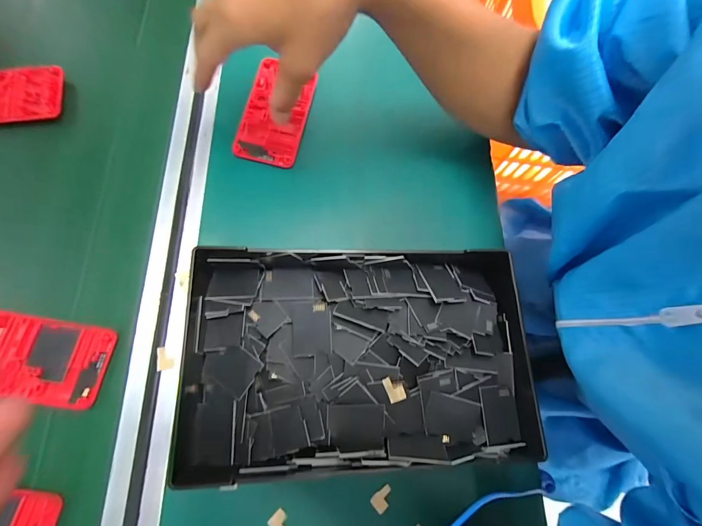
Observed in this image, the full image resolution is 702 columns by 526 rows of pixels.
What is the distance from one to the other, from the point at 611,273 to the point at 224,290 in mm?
287

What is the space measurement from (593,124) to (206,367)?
337 mm

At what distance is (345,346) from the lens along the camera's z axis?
0.27m

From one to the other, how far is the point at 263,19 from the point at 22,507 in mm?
371

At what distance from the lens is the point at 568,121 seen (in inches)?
10.65

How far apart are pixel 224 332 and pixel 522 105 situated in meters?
0.31

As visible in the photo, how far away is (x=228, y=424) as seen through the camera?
258mm

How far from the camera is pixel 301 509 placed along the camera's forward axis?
27.1 centimetres

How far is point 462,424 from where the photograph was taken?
267 millimetres

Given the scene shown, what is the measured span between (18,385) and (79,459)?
0.259 feet

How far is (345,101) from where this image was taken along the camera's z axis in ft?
1.25

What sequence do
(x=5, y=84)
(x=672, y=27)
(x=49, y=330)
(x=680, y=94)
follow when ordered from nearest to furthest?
(x=680, y=94) → (x=672, y=27) → (x=49, y=330) → (x=5, y=84)

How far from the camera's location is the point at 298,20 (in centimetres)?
22.7

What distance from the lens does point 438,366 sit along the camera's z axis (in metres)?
0.28

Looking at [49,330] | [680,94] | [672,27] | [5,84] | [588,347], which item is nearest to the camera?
[680,94]

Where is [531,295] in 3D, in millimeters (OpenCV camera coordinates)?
(195, 35, 378)

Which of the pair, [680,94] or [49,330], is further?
[49,330]

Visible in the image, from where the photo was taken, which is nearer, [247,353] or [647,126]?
[647,126]

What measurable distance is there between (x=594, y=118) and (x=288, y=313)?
0.27 metres

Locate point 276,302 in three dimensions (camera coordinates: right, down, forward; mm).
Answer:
(-60, 32, 283)

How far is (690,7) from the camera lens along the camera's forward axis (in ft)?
0.62

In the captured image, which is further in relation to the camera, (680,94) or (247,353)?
(247,353)

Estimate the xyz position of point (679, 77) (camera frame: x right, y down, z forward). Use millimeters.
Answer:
(164, -93, 174)
